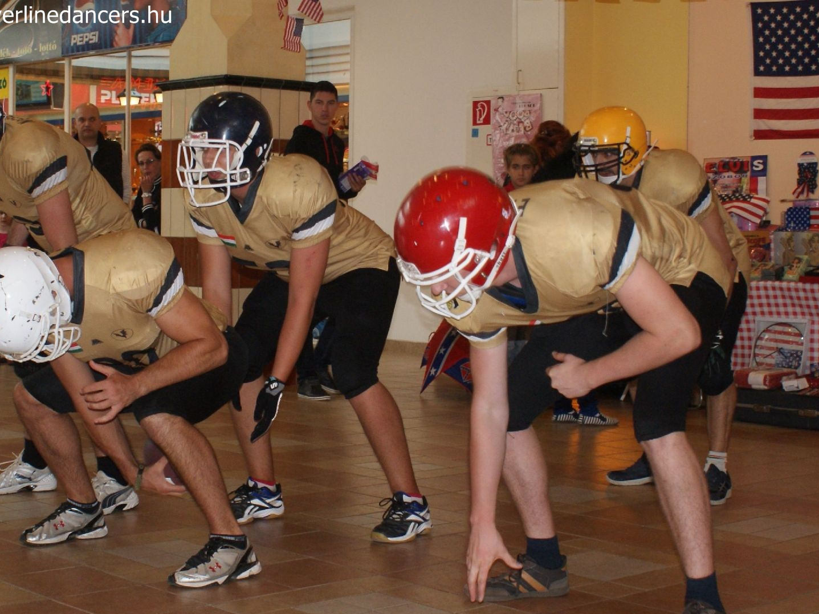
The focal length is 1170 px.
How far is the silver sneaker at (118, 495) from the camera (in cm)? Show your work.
Edges: (95, 494), (137, 494)
Physical size across the view ≈ 18.6 cm
Size in pixels = 137 - 95 = 42 px
Distance = focal length · physical size / size in pixels = 1170 · 18.6 / 42 = 518.1 cm
